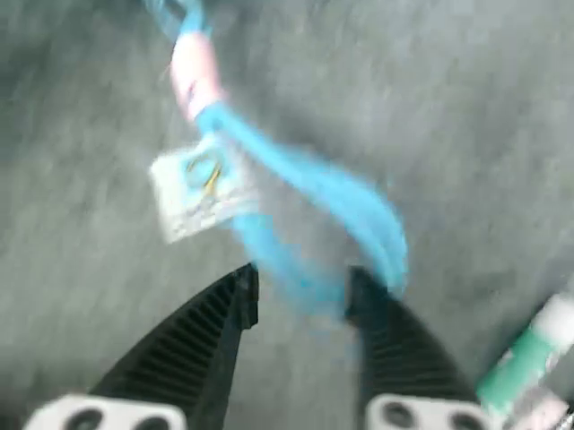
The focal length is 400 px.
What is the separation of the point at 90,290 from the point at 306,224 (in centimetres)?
10.6

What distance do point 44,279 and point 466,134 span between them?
0.687 ft

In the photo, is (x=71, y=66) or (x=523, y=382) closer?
(x=71, y=66)

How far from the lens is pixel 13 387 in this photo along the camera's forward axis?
198 mm

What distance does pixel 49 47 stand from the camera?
0.551 ft

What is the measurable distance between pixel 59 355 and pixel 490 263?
0.715ft

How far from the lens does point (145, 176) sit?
0.182m

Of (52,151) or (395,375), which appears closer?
(395,375)

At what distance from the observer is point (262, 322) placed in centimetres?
20.2

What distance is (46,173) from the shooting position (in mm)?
178

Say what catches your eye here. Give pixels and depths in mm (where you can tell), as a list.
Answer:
- white label (202, 198): 186 mm
- strap (314, 188)

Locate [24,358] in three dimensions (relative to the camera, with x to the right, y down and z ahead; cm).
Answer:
(-13.1, 6.9, 19.5)

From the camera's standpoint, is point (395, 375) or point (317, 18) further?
point (317, 18)

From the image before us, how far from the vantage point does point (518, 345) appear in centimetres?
21.2

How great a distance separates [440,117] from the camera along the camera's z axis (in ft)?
0.627

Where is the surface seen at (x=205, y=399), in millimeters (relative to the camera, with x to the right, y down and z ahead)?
(-18, 38, 83)

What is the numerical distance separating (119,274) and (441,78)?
17.6 centimetres

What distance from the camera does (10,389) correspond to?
7.81 inches
